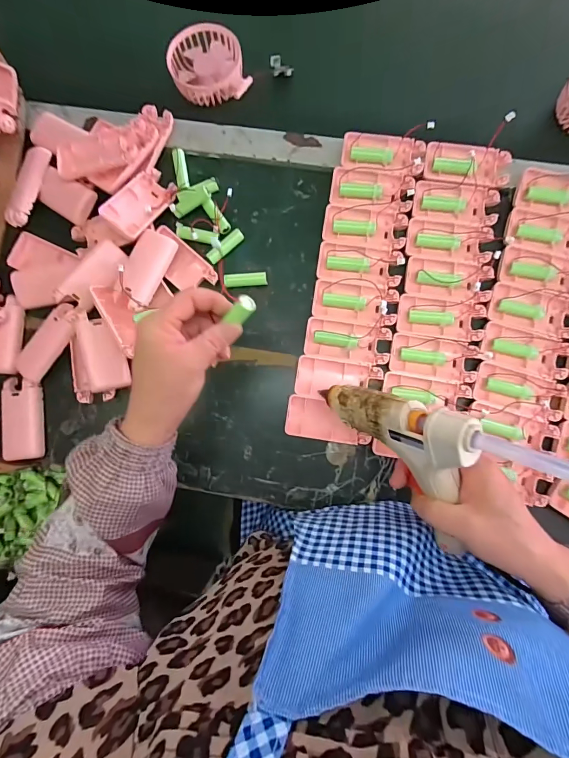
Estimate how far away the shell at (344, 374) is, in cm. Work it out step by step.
Opposite edges: (296, 367), (382, 380)
Real span ≈ 9.8 cm
Apparent span = √((382 − 296)² + (380 − 367)²) = 87 px
Focal length ≈ 360 px
Distance from the camera = focal length × real span / apparent span = 360 × 9.8 / 87 = 40.6 cm
